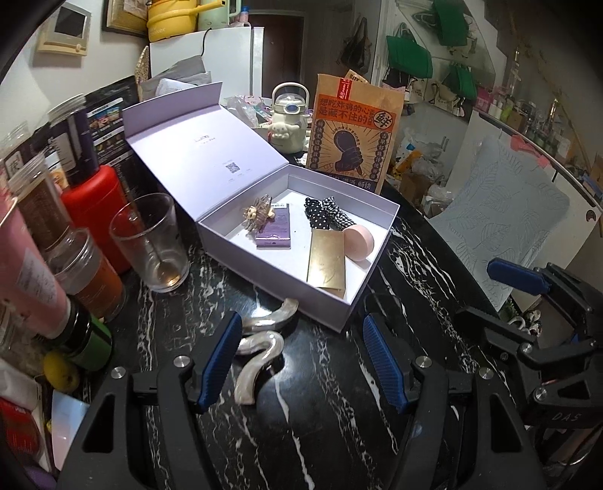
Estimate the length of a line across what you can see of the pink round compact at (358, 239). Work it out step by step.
Physical size ≈ 5.2 cm
Opposite edges: (357, 224), (360, 261)
Apparent size = √((360 - 357)² + (261 - 224)²) = 37 px
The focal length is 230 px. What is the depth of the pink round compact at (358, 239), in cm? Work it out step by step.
Depth = focal length × physical size / apparent size = 230 × 5.2 / 37 = 32.3 cm
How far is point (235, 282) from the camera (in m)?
0.298
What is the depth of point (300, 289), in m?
0.246
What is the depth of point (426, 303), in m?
0.290
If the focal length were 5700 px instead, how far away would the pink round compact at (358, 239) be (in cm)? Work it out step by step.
Depth = focal length × physical size / apparent size = 5700 × 5.2 / 37 = 801.1 cm
